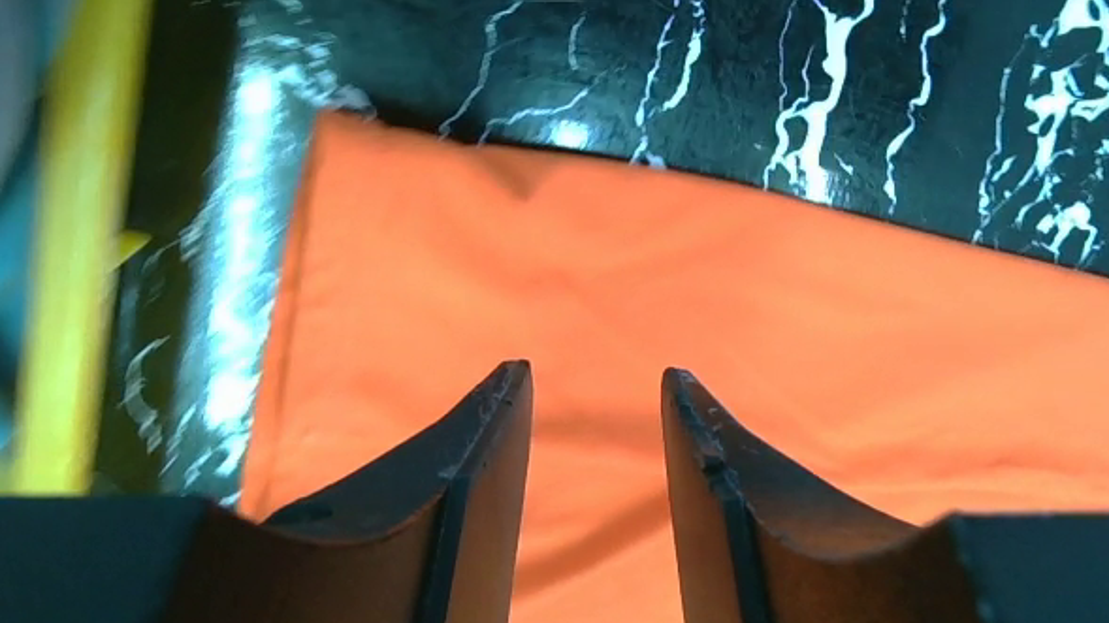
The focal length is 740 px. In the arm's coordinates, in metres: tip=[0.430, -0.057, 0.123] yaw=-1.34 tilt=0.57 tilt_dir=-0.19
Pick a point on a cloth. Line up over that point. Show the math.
Cloth: pixel (934, 373)
Spot straight below the gripper: (519, 236)
Offset right in the image ≈ 0.170 m
Offset up in the image ≈ -0.067 m
Image right, in the arm's axes = (cos(yaw), sin(yaw)) = (cos(-1.34), sin(-1.34)) = (0.229, -0.973)
Image up, in the arm's axes = (-sin(yaw), cos(yaw)) = (0.973, 0.229)
Move = offset right × image right + offset up × image up = 0.170 × (0.229, -0.973) + (-0.067) × (0.973, 0.229) = (-0.026, -0.181) m
Target = tip + move = (0.430, -0.057) + (-0.026, -0.181) = (0.404, -0.238) m
Length of the move = √((-0.026)² + (-0.181)²) = 0.183 m
Already lined up (within 0.02 m)? 0.183 ≥ 0.02, so no
